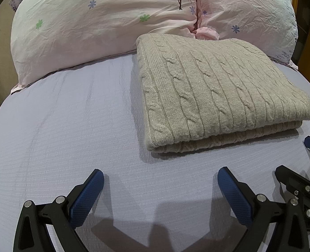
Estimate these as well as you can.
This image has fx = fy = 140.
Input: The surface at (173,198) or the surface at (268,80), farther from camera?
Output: surface at (268,80)
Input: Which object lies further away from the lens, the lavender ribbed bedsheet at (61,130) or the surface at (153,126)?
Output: lavender ribbed bedsheet at (61,130)
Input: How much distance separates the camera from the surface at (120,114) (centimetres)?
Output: 15.6
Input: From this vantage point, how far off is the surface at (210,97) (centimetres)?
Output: 10.2
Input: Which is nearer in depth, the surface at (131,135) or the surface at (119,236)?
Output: surface at (119,236)
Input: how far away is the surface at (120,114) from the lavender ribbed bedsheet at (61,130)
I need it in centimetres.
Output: 8.3
